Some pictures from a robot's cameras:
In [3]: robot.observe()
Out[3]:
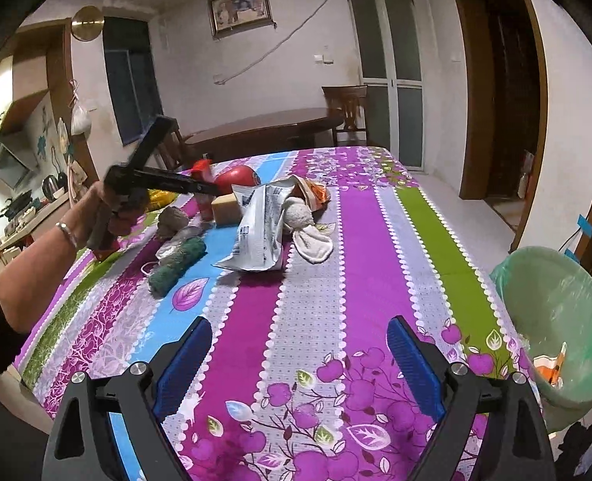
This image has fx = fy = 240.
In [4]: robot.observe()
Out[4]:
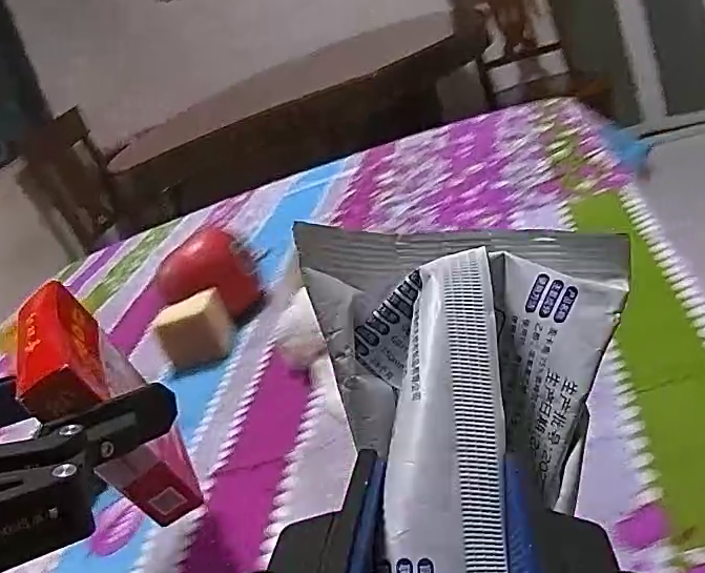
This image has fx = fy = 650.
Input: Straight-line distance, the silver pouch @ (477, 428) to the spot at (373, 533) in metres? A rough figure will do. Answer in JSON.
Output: {"result_m": 0.03}
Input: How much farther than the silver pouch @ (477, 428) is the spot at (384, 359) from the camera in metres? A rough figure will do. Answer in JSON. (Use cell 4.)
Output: {"result_m": 0.02}
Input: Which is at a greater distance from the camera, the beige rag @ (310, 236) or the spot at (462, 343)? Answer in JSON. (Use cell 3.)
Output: {"result": "beige rag @ (310, 236)"}
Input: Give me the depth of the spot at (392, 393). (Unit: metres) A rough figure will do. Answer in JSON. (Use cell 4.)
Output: {"result_m": 0.13}
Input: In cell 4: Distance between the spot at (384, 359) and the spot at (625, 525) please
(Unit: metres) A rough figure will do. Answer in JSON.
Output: {"result_m": 0.13}
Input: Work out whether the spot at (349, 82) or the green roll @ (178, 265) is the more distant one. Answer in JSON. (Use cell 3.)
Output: {"result": "spot at (349, 82)"}
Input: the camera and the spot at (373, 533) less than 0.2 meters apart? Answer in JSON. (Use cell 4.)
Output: {"result": true}
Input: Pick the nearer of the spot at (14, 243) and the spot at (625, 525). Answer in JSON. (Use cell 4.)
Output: {"result": "spot at (625, 525)"}
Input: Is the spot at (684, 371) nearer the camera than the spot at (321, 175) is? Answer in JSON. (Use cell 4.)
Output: {"result": true}
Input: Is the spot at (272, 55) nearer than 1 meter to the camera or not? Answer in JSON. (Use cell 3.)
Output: {"result": false}
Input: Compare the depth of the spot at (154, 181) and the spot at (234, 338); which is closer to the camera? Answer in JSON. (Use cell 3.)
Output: {"result": "spot at (234, 338)"}
